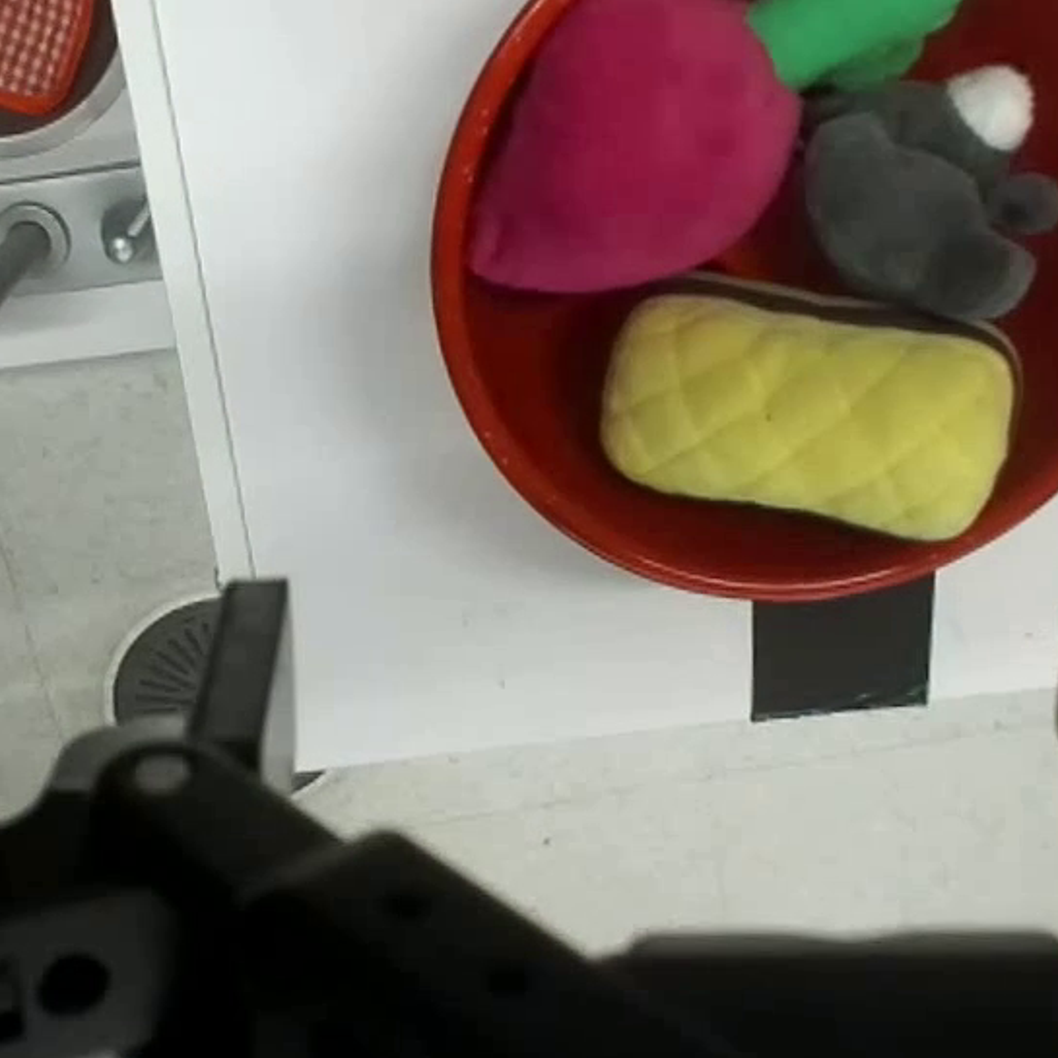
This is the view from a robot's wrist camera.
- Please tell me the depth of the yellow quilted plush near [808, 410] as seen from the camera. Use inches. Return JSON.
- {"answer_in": 11.5}
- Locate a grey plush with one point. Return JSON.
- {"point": [915, 204]}
